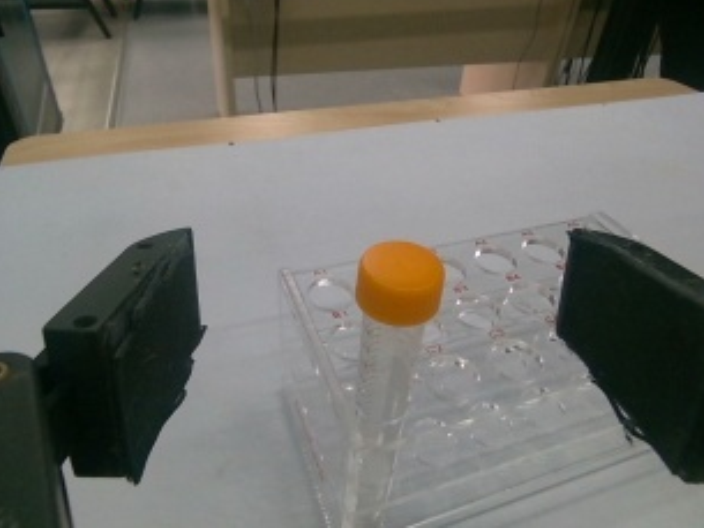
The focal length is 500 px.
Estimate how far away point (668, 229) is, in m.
0.350
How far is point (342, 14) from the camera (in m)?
1.506
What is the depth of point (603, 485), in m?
0.202
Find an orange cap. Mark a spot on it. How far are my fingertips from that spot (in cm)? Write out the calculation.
Where the fingertips would meet: pixel (373, 280), depth ≈ 11.2 cm
Orange cap: pixel (402, 282), depth ≈ 11.6 cm
Forward = object depth − fingertip depth = 11.6 − 11.2 = 0.4 cm
Right of the fingertips ≈ 0.7 cm
Down from the fingertips ≈ 0.1 cm
Total distance = √(forward² + right² + down²) = √(0.4² + 0.7² + 0.1²) = 0.8 cm
